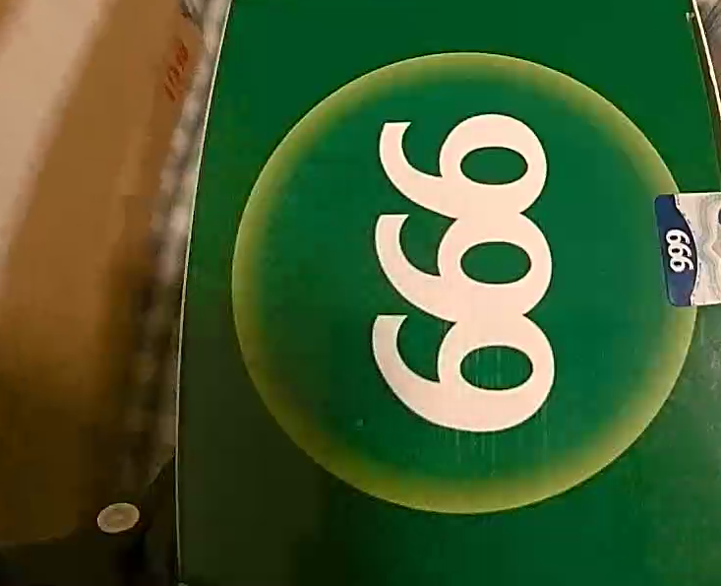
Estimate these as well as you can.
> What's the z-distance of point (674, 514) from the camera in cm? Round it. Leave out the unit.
7
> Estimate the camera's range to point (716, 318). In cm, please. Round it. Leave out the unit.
8
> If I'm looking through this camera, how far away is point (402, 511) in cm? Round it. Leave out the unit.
8
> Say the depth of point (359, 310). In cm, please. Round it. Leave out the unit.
9
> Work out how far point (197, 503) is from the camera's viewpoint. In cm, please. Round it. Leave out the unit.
8
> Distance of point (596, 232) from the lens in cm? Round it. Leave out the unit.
8
